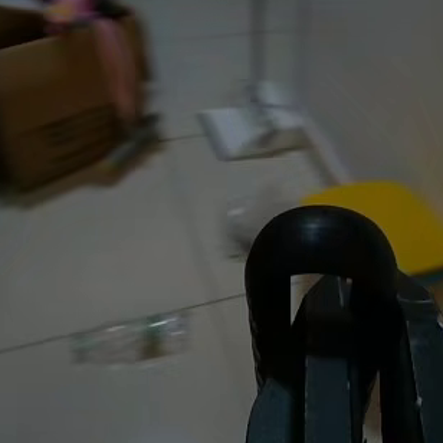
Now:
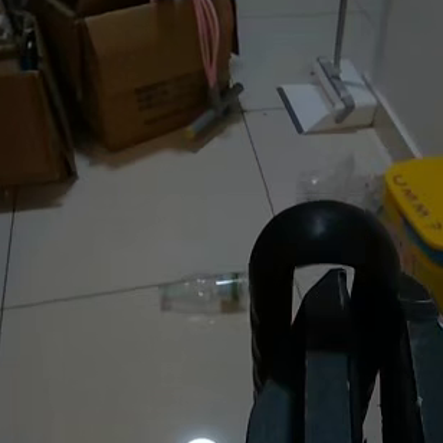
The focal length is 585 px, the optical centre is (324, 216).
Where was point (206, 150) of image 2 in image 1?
[125, 183]
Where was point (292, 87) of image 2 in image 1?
[213, 112]
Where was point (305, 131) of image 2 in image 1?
[228, 158]
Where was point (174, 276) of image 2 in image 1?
[91, 323]
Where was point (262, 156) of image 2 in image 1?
[183, 186]
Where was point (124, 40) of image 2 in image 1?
[23, 77]
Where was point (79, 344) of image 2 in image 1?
out of view
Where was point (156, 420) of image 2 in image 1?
out of view
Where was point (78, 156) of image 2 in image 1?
out of view
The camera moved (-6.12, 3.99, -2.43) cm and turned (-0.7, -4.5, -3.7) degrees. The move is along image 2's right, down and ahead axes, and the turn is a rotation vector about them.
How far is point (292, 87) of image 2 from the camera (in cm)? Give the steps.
In image 1: (213, 112)
Lens distortion: small
Without the rotation = (213, 112) rotated by (0.7, 4.5, 3.7) degrees = (267, 100)
Shift in x = 267 − 292 = -25 px
Pixels from centre = 267 − 324 = -57 px
Depth = (focal length × move right − pixels from centre × move ahead) ÷ shift = (585 × (-6.12) − (-57) × (-2.43)) ÷ (-25) = (-3580.2 − 138.51) ÷ (-25) = -3718.71 ÷ (-25) = 148.7 cm
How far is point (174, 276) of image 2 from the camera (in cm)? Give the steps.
In image 1: (91, 323)
Lens distortion: small
Without the rotation = (91, 323) rotated by (0.7, 4.5, 3.7) degrees = (137, 299)
Shift in x = 137 − 174 = -37 px
Pixels from centre = 137 − 324 = -187 px
Depth = (focal length × move right − pixels from centre × move ahead) ÷ shift = (585 × (-6.12) − (-187) × (-2.43)) ÷ (-37) = (-3580.2 − 454.41) ÷ (-37) = -4034.61 ÷ (-37) = 109.0 cm
